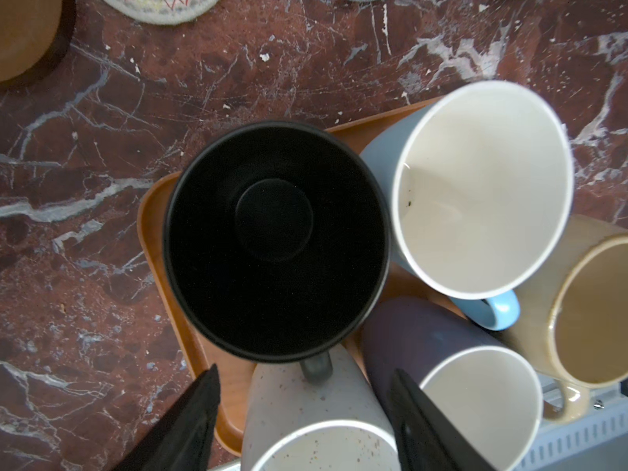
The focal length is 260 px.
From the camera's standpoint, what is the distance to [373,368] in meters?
0.18

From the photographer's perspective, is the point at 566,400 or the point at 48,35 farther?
the point at 566,400

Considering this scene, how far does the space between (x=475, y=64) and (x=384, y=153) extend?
168 millimetres

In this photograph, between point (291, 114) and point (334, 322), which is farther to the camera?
point (291, 114)

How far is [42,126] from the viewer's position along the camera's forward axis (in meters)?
0.17

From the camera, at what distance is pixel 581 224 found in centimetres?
16.0

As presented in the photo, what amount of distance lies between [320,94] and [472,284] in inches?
6.08

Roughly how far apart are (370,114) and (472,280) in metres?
0.14

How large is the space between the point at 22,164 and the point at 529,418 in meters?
0.35

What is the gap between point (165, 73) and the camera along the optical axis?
0.574 ft

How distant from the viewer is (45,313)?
7.25 inches

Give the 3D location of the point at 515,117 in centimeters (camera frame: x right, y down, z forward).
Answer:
(8.7, -4.7, 11.8)

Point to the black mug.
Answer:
[274, 240]

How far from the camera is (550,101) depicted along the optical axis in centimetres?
23.1

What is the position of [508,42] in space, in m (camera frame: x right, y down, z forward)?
(0.154, -0.144, 0.216)

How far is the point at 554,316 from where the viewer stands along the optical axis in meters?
0.14

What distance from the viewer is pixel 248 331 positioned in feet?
0.38

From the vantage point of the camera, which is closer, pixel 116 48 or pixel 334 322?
pixel 334 322
